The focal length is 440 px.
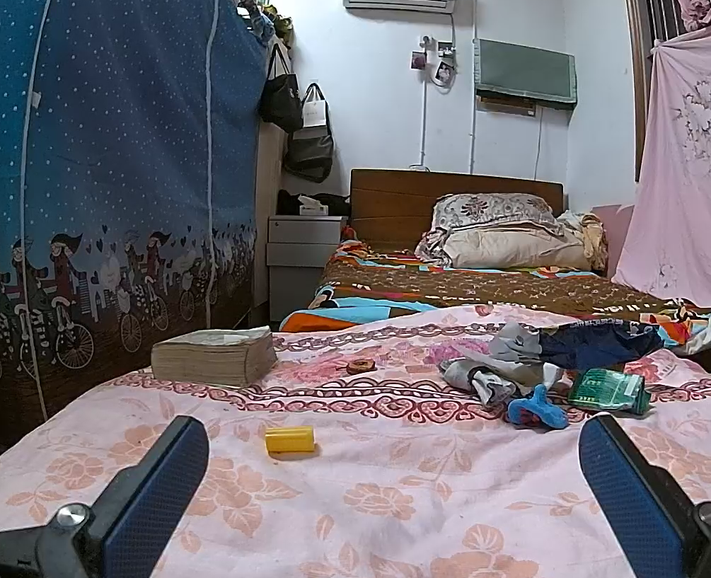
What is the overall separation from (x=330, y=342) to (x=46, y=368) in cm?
57.1

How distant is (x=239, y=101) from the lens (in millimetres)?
1559

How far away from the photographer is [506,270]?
200.5 cm

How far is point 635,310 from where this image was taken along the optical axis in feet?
3.77

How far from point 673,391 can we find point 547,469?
6.23 inches

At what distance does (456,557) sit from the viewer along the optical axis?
145 mm

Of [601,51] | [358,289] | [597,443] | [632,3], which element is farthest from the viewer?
[601,51]

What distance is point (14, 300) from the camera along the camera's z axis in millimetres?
594

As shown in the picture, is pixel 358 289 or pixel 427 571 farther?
pixel 358 289

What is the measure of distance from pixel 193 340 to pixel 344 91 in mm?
2633

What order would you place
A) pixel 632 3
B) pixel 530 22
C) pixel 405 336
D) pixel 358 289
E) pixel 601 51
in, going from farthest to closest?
pixel 530 22 > pixel 601 51 > pixel 632 3 > pixel 358 289 > pixel 405 336

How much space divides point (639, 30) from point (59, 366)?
2.62 m

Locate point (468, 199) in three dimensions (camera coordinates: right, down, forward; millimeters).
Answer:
(630, -504, 2353)

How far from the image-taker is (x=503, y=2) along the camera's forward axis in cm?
244.8

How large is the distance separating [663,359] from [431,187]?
2.37 metres

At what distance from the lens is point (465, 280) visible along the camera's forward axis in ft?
5.56

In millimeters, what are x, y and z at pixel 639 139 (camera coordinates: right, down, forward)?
(1383, -752, 1720)

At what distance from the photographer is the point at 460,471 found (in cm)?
20.9

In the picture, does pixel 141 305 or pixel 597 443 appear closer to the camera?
pixel 597 443

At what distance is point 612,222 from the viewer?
202.7 cm

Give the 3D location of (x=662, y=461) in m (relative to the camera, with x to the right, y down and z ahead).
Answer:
(0.163, 0.093, 0.177)

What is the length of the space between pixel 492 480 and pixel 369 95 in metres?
2.77

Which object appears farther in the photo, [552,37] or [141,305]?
[552,37]
